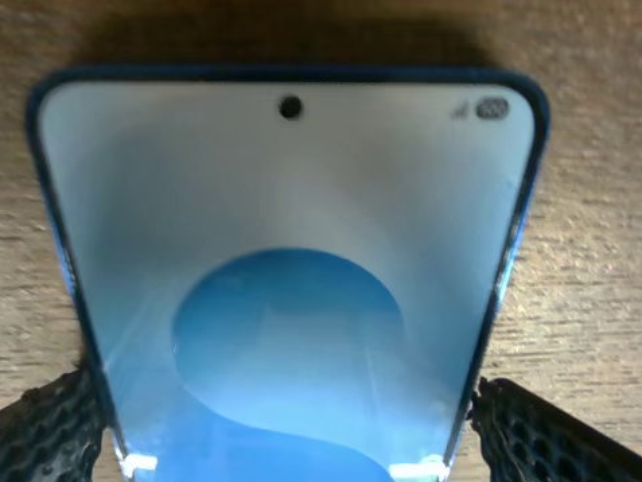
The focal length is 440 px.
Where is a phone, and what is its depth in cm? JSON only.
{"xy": [288, 201], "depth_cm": 6.6}
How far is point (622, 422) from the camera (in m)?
0.11
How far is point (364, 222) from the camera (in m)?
0.07
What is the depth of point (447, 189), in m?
0.07
